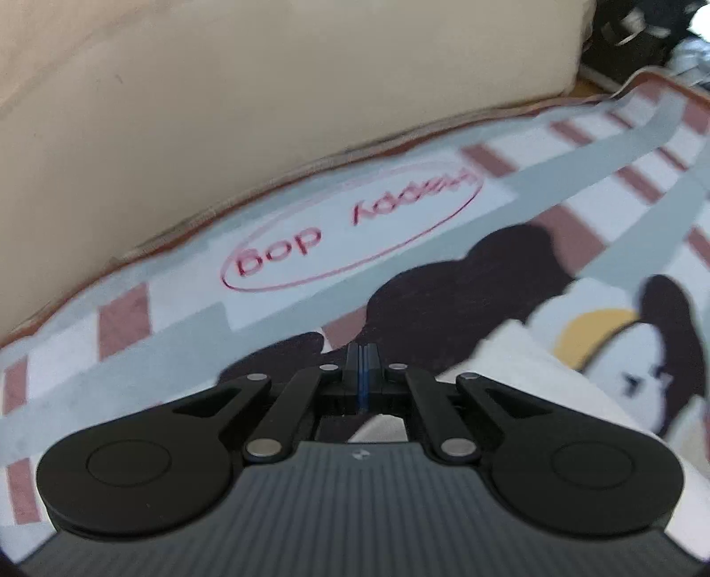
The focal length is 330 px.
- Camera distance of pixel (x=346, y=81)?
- Its depth is about 305 millimetres.
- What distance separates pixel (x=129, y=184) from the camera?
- Looks like 261 millimetres.
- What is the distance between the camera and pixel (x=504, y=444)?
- Somewhere near 60 millimetres.
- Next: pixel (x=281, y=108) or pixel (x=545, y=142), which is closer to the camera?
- Pixel (x=281, y=108) is closer.
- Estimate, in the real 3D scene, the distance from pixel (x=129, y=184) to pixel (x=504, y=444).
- 348 millimetres or so.
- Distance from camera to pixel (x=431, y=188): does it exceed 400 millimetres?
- Nope
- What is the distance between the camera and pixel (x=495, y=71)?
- It's 376 millimetres away.
